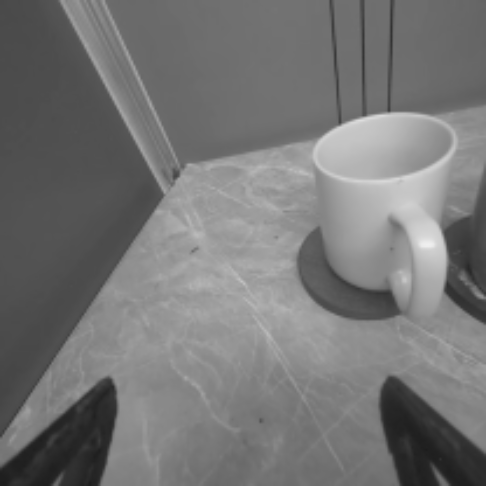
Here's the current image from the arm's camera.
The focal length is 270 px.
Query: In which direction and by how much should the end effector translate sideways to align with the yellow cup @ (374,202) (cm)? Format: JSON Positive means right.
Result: {"right_cm": 7.2}
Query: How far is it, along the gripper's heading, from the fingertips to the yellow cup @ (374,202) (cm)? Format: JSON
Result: {"estimate_cm": 8.2}
